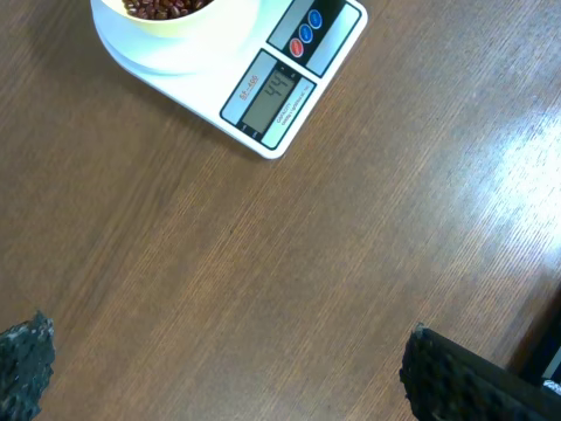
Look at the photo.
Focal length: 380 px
You point straight at the pale yellow bowl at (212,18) after moving 1.7 cm to the left and 7.7 cm up.
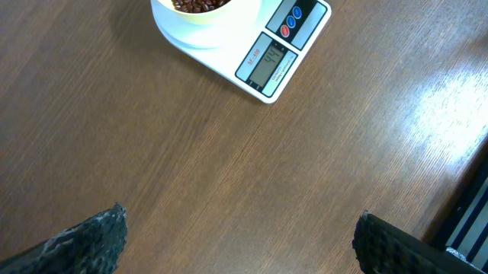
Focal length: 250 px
You point straight at the pale yellow bowl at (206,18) after moving 4.2 cm to the left and 7.0 cm up.
